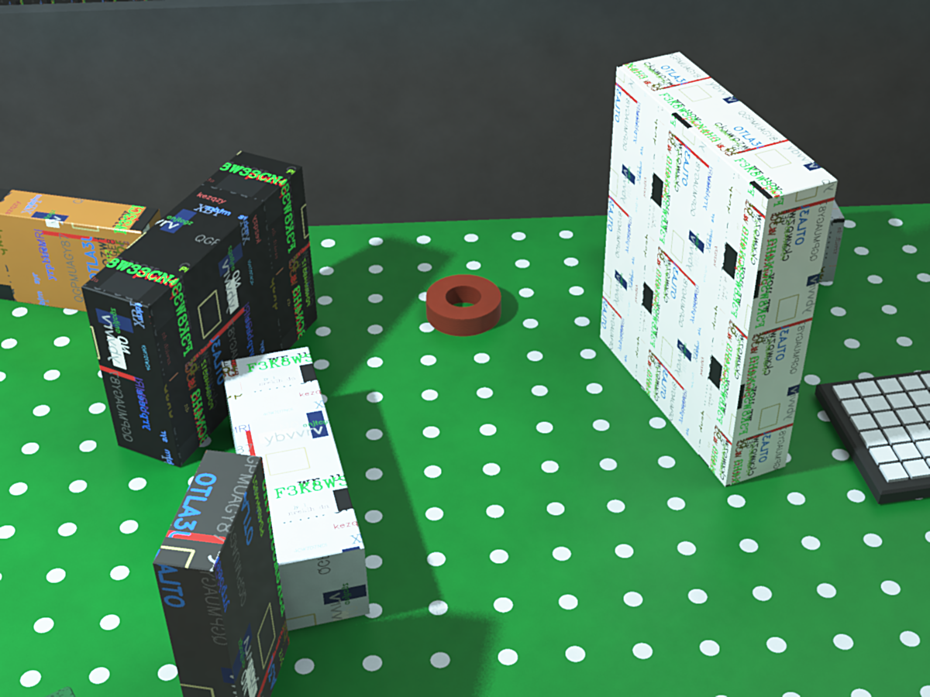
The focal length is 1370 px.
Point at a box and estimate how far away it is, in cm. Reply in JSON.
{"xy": [201, 303], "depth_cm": 104.6}
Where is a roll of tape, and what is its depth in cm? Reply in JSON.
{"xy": [466, 316], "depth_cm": 119.8}
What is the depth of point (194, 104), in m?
1.516
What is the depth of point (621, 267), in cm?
112.4
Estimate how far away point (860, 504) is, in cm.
104.1
